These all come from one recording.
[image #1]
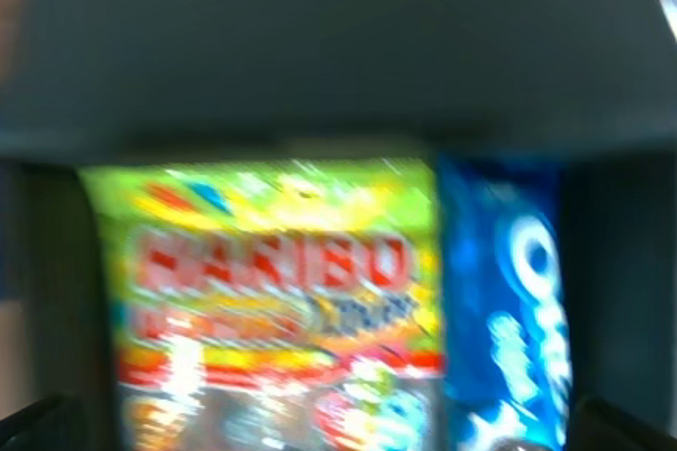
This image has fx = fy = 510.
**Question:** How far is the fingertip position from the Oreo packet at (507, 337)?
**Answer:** around 109 mm

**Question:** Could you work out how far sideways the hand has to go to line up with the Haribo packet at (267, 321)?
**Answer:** left by 21 mm

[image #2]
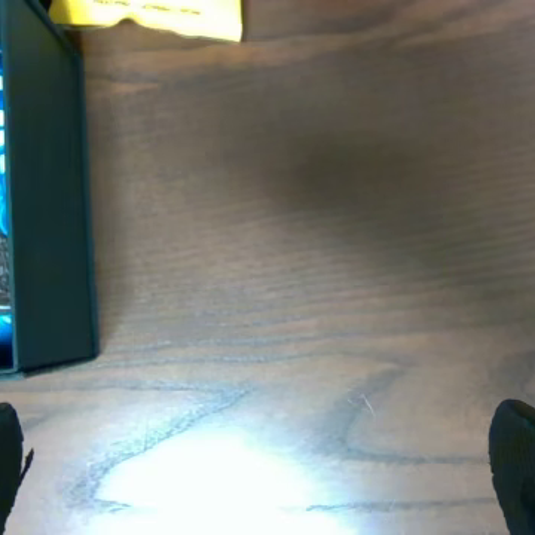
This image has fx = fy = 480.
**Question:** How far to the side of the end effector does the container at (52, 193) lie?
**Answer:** left by 97 mm

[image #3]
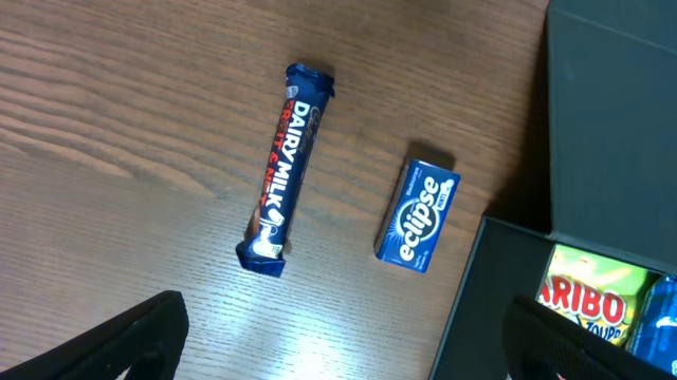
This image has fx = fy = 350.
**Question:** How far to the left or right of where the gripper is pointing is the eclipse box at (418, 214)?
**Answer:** right by 55 mm

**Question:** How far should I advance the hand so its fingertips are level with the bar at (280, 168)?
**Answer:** around 142 mm

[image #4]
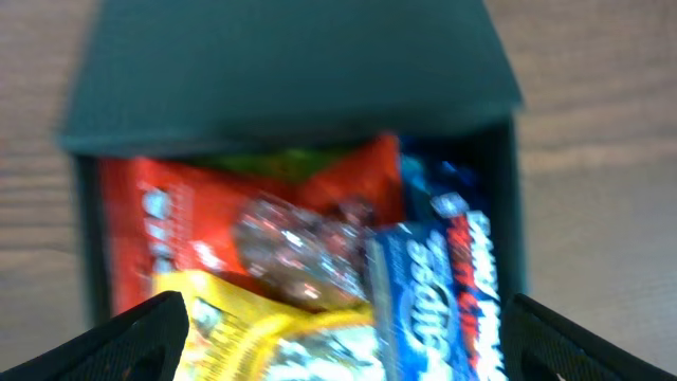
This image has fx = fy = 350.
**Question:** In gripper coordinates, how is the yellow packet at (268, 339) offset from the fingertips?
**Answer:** left by 34 mm, down by 63 mm, forward by 45 mm

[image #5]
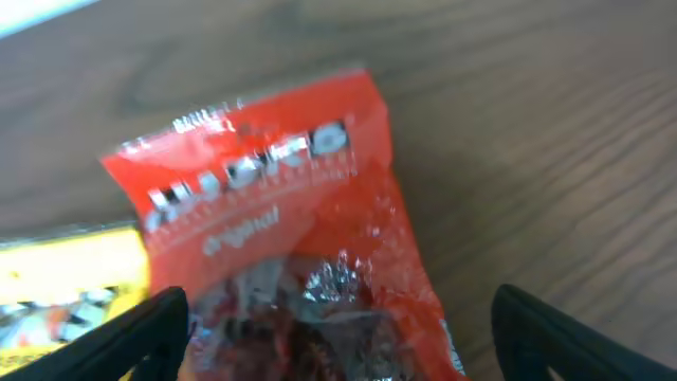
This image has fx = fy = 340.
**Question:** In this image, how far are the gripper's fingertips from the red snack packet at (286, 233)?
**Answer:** around 31 mm

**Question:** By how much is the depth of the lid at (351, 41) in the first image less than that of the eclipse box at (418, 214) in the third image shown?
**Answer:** 101 mm

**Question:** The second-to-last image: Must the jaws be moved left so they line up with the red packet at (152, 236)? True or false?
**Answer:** true

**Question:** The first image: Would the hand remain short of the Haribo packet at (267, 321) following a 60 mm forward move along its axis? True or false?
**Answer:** true

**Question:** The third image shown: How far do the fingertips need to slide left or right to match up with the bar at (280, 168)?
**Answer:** left by 40 mm

